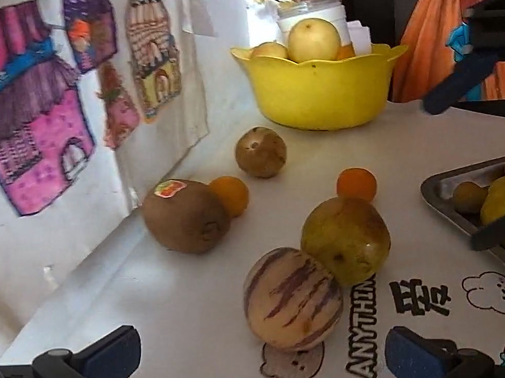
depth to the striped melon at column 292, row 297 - 16.7 cm.
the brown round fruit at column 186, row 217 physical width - 5.0 cm.
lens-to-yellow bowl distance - 39.3 cm.
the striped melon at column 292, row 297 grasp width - 4.7 cm.
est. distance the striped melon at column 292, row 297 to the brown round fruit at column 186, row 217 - 10.4 cm.
